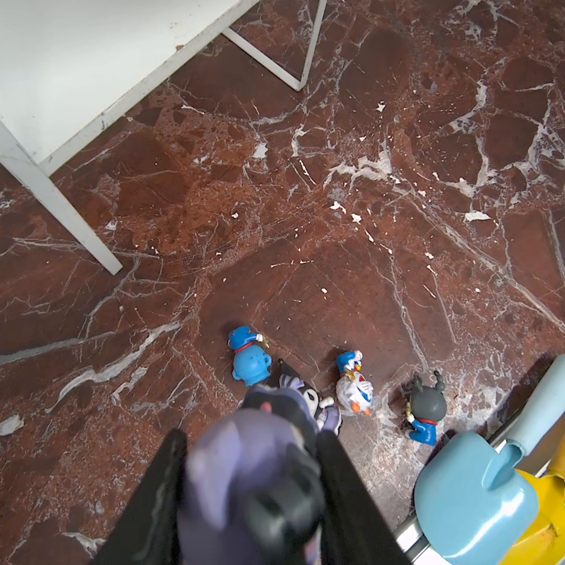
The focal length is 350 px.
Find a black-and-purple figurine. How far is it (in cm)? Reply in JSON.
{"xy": [425, 404], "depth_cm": 29.5}
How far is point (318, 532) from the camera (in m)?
0.07
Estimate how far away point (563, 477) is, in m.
0.28
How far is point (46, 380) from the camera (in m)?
0.31
